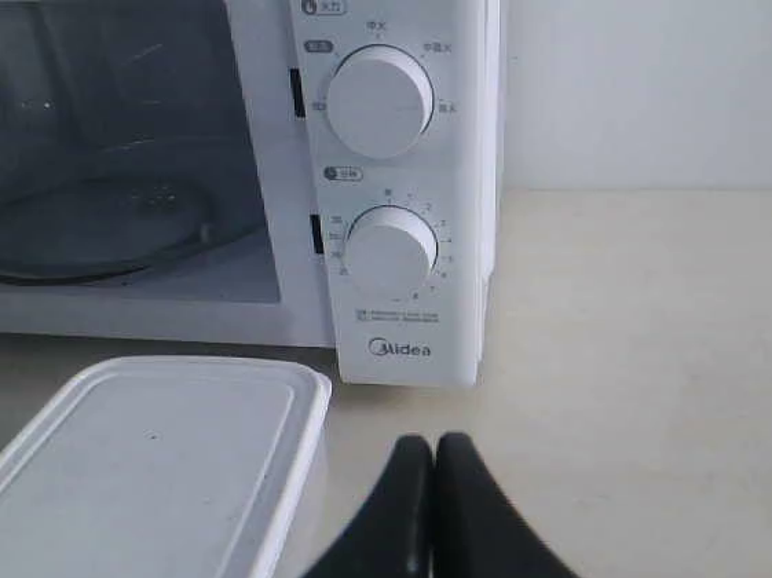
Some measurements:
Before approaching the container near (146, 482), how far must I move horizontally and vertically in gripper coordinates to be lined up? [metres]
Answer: left 0.123 / down 0.104
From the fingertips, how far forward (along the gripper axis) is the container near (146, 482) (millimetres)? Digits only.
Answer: 148
